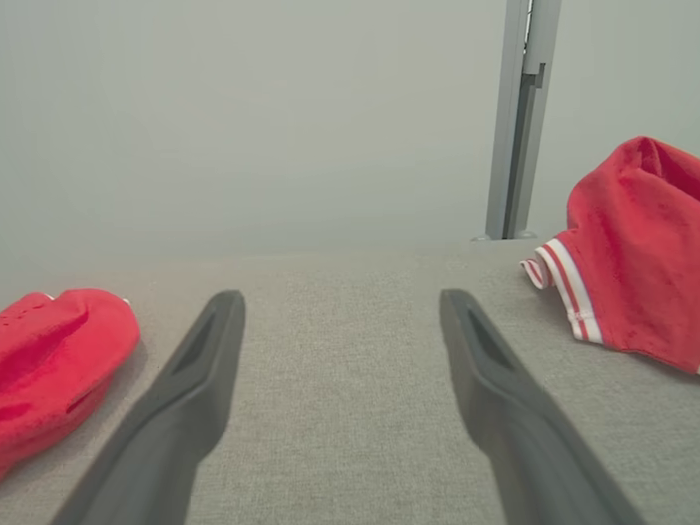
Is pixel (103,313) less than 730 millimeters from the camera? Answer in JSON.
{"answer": true}
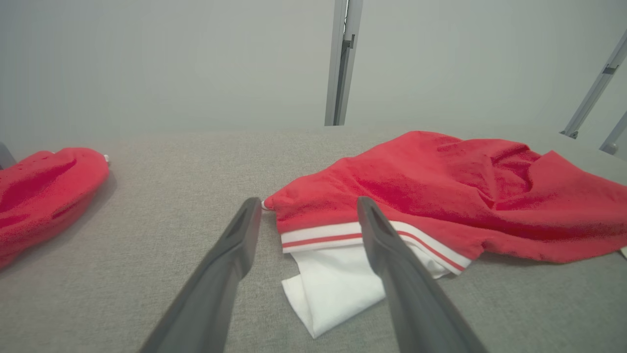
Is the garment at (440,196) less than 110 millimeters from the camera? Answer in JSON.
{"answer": false}
